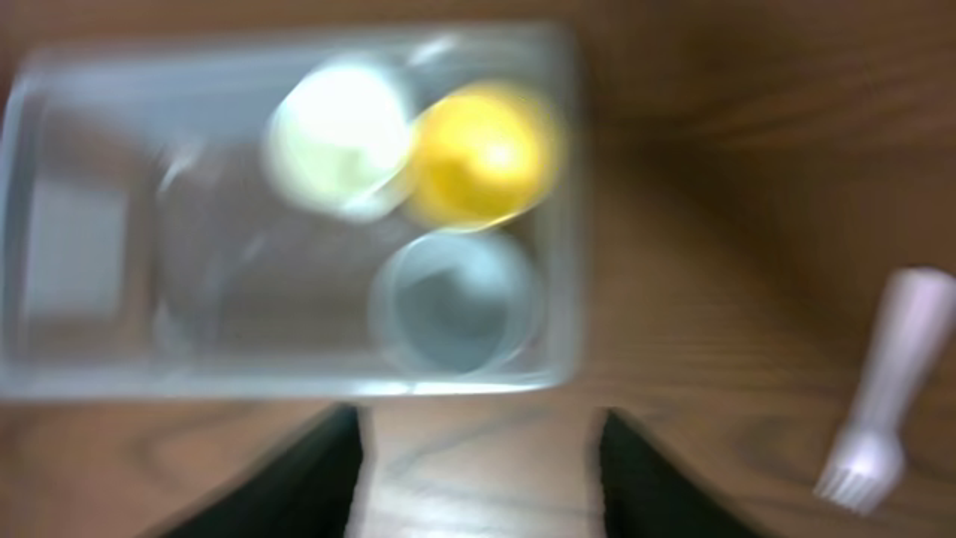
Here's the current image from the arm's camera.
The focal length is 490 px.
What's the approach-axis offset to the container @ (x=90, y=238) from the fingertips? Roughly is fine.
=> 11in in the pointing direction.
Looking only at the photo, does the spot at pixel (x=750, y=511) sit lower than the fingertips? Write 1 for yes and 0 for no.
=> 1.
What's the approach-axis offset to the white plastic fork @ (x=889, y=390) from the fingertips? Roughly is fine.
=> 7in in the pointing direction.
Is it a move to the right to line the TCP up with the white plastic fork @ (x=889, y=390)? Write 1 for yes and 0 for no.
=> 1
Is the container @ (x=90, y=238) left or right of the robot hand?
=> left
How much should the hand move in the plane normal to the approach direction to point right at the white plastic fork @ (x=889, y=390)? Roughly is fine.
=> Move 10in right and 5in down.
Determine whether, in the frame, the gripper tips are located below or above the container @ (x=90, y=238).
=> In the frame, the gripper tips are below the container @ (x=90, y=238).
